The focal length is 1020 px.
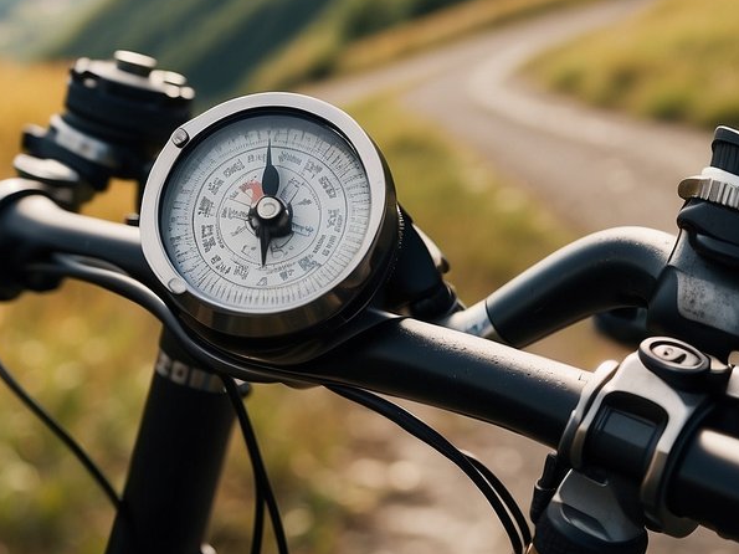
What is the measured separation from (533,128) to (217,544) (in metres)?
10.0

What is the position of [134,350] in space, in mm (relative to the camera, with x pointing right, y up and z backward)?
(-1113, -349, -4812)

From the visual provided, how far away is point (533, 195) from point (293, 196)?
8.26m

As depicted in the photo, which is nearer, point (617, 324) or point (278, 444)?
point (617, 324)

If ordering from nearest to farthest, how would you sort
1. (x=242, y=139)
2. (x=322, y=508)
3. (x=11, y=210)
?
(x=242, y=139), (x=11, y=210), (x=322, y=508)

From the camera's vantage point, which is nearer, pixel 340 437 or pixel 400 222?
pixel 400 222

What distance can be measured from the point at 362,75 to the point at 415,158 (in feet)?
59.7

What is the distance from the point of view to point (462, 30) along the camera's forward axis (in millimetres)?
30741

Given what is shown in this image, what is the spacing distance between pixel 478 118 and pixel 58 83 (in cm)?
667

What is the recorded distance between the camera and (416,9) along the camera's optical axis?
152 feet

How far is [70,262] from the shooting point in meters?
1.23

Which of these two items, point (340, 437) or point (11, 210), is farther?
point (340, 437)

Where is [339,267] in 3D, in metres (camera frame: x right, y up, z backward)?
(-0.03, 0.01, -0.96)

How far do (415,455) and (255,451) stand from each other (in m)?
3.73

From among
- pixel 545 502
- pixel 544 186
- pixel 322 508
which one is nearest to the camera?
pixel 545 502

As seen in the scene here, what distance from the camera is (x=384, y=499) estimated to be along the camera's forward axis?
4.42 metres

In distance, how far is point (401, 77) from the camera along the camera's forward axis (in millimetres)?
23744

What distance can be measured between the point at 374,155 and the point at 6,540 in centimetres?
297

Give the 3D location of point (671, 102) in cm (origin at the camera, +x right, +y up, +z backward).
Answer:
(342, 199, -1172)

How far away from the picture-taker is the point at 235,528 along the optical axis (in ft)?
12.5

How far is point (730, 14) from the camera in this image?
52.2 feet

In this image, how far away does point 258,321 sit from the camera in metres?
0.94

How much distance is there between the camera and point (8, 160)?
6.57m
